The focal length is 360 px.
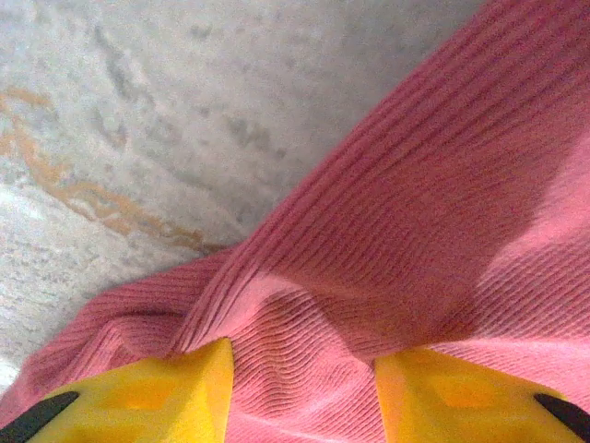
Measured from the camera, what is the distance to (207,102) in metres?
0.06

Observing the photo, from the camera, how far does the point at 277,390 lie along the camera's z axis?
0.09 metres

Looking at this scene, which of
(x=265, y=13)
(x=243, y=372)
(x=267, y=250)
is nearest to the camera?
(x=265, y=13)

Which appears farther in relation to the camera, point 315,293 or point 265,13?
point 315,293

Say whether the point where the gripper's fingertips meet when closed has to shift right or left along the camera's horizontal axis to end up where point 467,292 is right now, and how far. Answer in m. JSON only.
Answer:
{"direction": "right", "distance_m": 0.033}

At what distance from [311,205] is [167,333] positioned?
4.7 centimetres

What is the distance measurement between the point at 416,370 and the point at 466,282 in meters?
0.02

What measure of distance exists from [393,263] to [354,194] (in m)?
0.02

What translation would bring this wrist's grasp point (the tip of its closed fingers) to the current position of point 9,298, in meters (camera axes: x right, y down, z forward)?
(-0.077, -0.015, 0.000)

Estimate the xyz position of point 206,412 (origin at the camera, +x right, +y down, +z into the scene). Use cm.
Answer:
(-1.8, 3.7, 7.0)

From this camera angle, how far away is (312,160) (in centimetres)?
6.1

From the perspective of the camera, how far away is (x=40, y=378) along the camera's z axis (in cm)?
10.3

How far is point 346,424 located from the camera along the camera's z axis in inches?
4.04

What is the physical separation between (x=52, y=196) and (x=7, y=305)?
4.7cm

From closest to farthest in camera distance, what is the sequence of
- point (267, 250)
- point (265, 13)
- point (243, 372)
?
point (265, 13) < point (267, 250) < point (243, 372)

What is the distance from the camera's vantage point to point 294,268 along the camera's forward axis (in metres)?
0.07

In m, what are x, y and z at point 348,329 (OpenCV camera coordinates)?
(0.011, 0.024, 0.080)

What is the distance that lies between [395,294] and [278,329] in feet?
0.09

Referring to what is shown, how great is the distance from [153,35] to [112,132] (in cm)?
1.9

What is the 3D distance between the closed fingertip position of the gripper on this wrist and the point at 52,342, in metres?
0.07

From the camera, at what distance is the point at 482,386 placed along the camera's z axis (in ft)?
0.22

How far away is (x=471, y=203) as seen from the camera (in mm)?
62

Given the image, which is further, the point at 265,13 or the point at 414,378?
the point at 414,378

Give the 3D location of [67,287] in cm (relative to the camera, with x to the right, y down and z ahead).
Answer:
(-5.7, 1.6, 8.8)

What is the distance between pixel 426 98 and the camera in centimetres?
5.2
